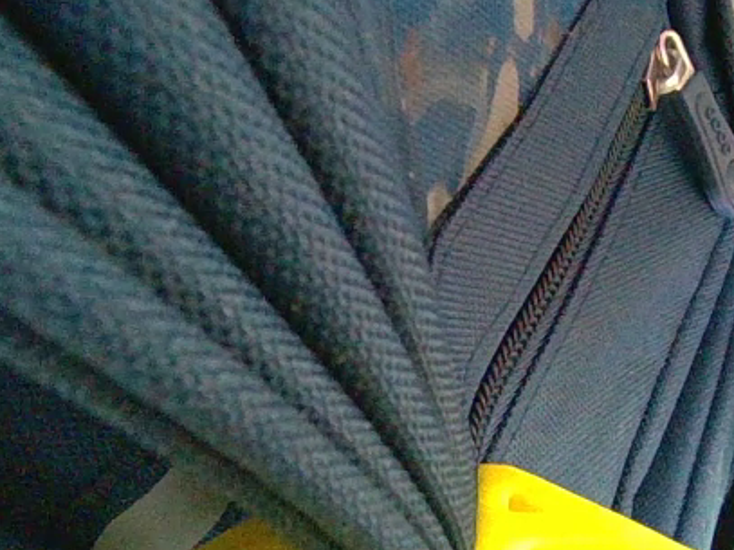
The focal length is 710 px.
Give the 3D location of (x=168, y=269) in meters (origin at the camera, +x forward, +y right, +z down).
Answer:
(0.046, -0.012, 0.000)

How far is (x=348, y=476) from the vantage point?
0.174 ft

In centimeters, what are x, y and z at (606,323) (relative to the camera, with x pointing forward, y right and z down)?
(17.5, 6.0, 1.2)

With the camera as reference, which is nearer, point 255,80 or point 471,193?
point 255,80

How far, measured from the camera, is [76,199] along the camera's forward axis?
0.042 m

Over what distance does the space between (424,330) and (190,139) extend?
0.082 feet

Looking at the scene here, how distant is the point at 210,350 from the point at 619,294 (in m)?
0.150

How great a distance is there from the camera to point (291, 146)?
50 mm

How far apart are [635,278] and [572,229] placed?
0.034 metres

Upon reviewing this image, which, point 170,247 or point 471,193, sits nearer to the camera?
point 170,247

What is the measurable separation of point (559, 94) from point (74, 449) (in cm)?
12.2

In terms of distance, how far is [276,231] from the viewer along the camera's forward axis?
0.162ft

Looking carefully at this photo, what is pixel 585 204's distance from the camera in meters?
0.164

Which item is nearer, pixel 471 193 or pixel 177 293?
pixel 177 293

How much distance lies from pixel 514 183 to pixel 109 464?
97 millimetres

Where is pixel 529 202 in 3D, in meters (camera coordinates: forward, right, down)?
(0.148, 0.035, -0.015)

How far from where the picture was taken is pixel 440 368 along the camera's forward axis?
0.061m

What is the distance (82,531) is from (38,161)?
53mm

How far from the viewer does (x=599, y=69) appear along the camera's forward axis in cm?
16.5

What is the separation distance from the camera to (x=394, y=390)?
0.056 m

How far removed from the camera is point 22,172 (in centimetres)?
4.1
